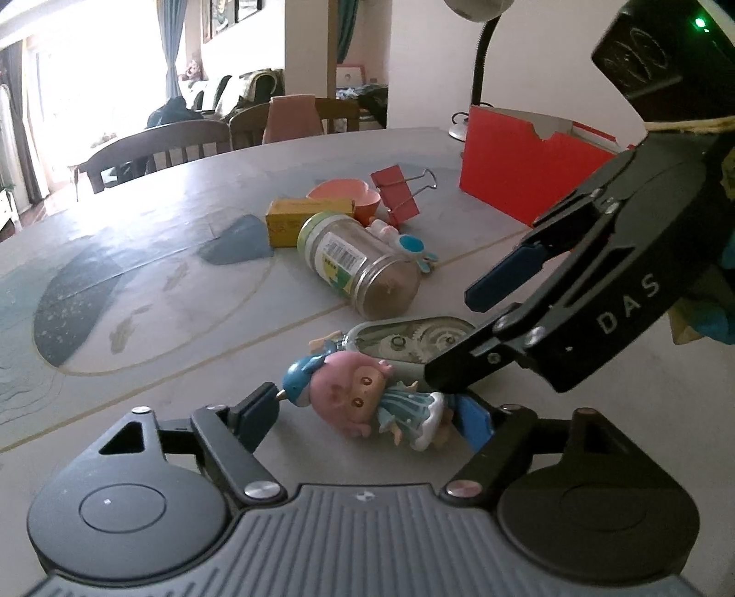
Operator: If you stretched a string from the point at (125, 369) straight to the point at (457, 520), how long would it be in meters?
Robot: 0.206 meters
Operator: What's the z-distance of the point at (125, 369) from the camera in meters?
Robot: 0.173 meters
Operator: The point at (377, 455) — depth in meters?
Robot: 0.145 meters
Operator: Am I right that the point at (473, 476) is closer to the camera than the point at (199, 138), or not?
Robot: yes
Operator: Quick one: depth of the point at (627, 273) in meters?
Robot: 0.070 meters
